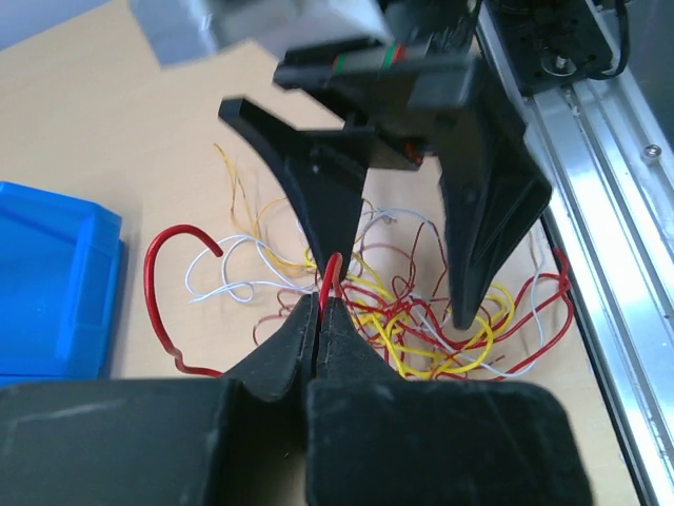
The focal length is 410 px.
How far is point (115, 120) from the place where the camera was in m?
0.488

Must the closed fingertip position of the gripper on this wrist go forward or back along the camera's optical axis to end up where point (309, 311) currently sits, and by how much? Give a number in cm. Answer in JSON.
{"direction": "back", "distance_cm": 2.6}

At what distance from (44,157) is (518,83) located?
0.541 metres

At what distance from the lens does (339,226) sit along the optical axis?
24.7 cm

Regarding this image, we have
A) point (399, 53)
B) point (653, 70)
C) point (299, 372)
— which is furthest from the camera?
point (653, 70)

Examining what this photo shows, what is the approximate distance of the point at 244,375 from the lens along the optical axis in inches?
3.05

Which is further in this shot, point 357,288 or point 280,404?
point 357,288

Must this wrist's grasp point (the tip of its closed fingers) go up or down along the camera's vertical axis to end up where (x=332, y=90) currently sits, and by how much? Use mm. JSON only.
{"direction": "up", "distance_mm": 82}

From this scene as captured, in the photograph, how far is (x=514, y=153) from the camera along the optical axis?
15.5 cm

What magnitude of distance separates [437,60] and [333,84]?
0.043m

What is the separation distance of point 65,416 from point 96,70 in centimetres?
63.7

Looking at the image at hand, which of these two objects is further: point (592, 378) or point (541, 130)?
point (541, 130)

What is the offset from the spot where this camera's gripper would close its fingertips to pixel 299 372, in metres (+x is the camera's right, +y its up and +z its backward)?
(-0.002, -0.006, 0.070)

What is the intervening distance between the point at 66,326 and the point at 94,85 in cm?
34.9

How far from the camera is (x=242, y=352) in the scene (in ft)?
1.113

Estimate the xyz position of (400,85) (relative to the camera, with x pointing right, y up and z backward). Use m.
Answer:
(0.020, 0.058, -0.138)

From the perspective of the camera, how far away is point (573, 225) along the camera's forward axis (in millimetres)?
292

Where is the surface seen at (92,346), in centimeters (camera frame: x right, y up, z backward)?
(-20.9, -7.4, -34.4)

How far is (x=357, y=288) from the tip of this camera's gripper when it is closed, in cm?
17.2

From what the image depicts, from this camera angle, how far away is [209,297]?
36.7cm

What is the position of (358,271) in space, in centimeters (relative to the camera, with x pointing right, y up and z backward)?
(1.5, -1.0, -33.0)

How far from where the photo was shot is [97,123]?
0.496m

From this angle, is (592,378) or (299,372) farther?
(592,378)

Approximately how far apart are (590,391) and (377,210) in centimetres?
19.7

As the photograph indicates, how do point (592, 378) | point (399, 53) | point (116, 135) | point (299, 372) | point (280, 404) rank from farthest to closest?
point (116, 135), point (592, 378), point (399, 53), point (299, 372), point (280, 404)

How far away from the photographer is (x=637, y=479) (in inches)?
9.34

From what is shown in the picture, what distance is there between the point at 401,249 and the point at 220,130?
0.239 m
